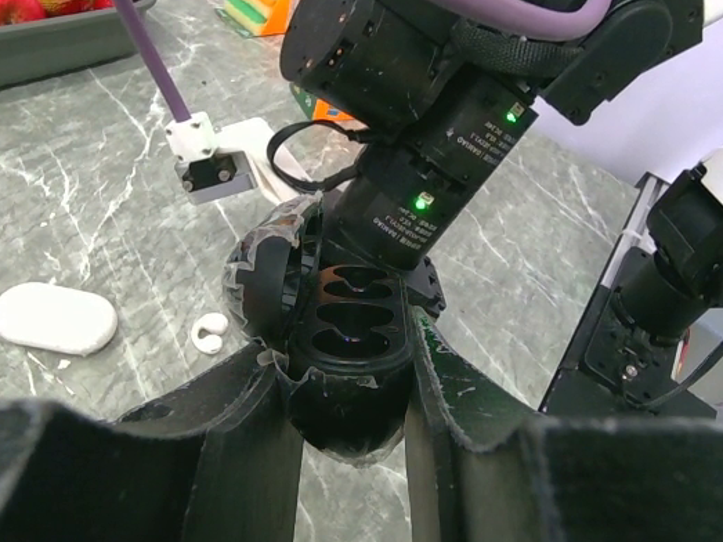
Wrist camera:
From where the camera is, is the spot at pixel (x=357, y=54) the more distant one compared to the black charging case at (x=355, y=317)?
yep
Which one is closer up, the spot at pixel (x=527, y=108) or the spot at pixel (x=123, y=33)?
the spot at pixel (x=527, y=108)
is the spot at pixel (x=253, y=512) further away than 4.2 centimetres from cam
yep
Need depth of the spot at pixel (x=642, y=108) from the camera. No need to be exact. Don't use digits.
sixty-five centimetres
is the camera less than 100 centimetres away from the spot at pixel (x=161, y=198)
yep
For this image, determine the depth of the spot at pixel (x=534, y=85). No need to be exact. Don't use digits.
twenty-three centimetres
how far the spot at pixel (x=527, y=108) from the black charging case at (x=355, y=317)
No need to be exact. Don't use digits.
seventeen centimetres
